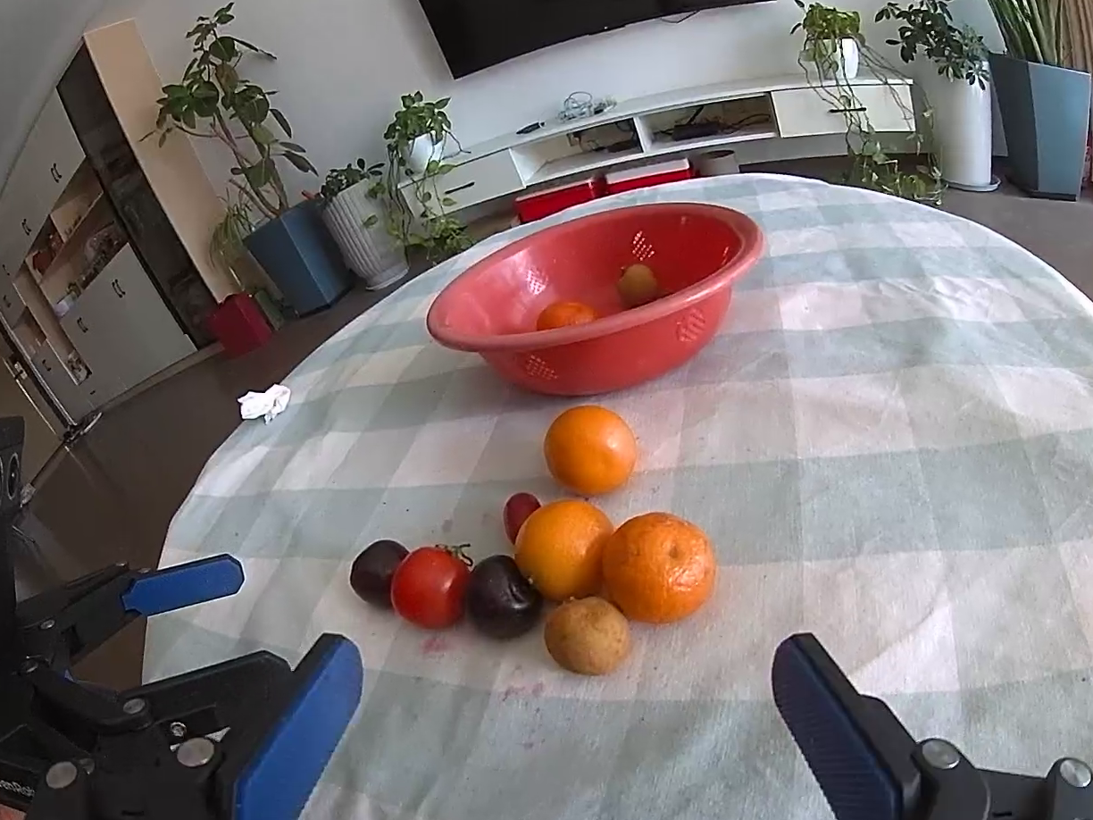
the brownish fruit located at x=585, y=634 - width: 28 mm
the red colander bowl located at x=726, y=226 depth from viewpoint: 288 mm
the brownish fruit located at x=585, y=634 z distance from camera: 167 mm
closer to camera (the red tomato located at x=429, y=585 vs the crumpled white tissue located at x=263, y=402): The red tomato
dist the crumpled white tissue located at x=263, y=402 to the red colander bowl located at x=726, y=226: 393 mm
